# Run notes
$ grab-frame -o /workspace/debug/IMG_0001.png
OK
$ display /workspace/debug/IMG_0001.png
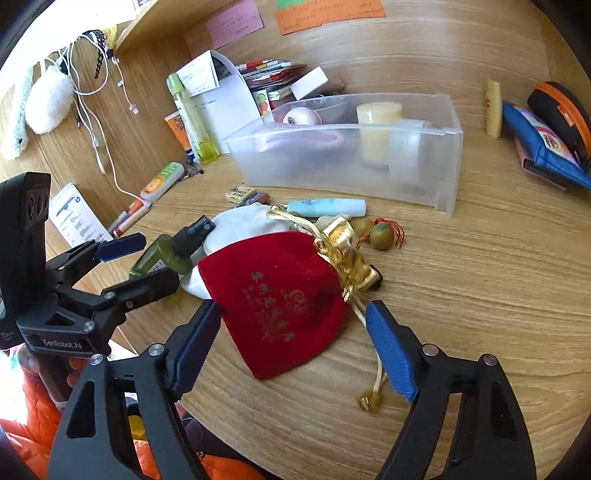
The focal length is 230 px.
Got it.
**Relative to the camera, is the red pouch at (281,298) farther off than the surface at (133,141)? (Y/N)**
N

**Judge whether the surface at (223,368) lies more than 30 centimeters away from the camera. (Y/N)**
N

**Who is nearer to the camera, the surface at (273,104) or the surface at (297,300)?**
the surface at (297,300)

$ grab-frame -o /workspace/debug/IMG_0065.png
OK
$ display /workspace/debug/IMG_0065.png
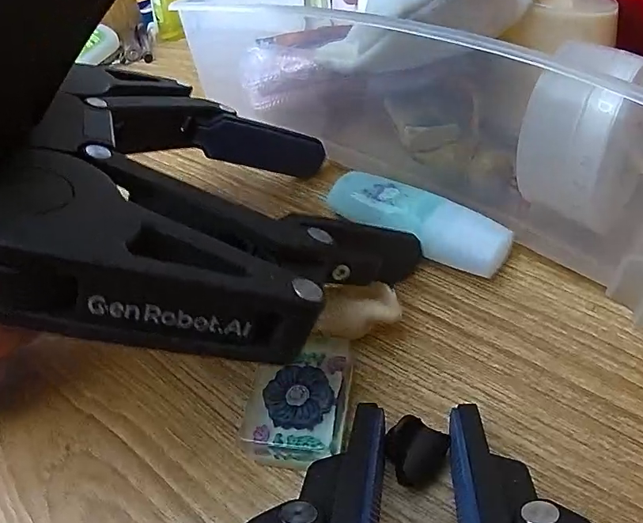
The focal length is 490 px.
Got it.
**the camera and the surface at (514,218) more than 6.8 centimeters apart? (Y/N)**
Y

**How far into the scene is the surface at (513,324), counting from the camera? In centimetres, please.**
14.5 centimeters

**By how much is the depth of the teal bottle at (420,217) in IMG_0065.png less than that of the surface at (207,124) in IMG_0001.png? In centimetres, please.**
25.6 centimeters

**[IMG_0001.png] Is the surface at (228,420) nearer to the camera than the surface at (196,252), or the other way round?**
the surface at (228,420)

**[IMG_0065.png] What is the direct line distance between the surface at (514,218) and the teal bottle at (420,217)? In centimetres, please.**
3.3 centimeters

